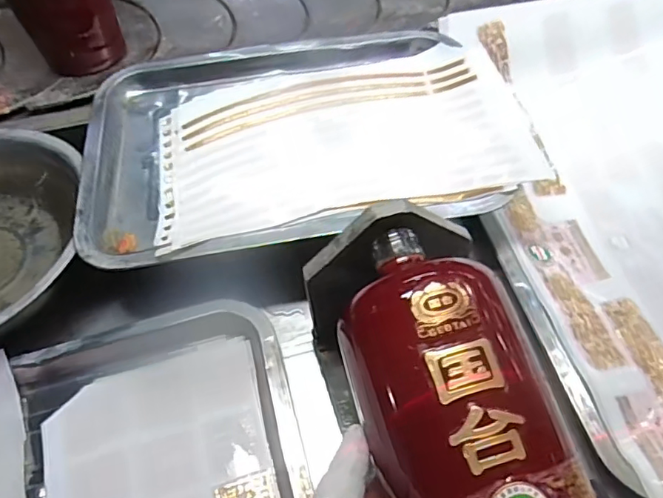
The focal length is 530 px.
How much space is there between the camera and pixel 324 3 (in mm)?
574

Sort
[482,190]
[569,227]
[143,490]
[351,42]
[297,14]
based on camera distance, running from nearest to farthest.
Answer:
1. [143,490]
2. [482,190]
3. [569,227]
4. [351,42]
5. [297,14]

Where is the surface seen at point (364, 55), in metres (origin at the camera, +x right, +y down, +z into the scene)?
(0.029, -0.168, 0.461)

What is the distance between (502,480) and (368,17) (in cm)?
48.5

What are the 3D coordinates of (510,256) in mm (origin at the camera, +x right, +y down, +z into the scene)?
(130, 5, 382)

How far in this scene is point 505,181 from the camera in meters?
0.36

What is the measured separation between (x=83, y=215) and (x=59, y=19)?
0.23m

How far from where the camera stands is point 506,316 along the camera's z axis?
24.0 centimetres

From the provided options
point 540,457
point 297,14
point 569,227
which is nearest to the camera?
point 540,457

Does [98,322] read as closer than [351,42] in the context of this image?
Yes

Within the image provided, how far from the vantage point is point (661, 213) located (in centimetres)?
41.7

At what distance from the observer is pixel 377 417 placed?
231 mm

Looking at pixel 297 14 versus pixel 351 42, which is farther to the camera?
pixel 297 14

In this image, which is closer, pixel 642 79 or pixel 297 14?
pixel 642 79

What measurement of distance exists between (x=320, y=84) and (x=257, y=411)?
271 mm

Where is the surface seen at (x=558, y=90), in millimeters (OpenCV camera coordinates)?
(217, -152, 500)

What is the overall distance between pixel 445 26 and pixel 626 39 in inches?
7.10

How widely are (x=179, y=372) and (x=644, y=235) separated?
1.179 feet

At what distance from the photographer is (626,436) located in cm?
30.6

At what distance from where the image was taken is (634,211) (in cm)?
42.0

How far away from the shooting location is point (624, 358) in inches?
13.40

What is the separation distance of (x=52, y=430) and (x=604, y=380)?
0.35 meters

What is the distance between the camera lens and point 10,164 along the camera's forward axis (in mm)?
435
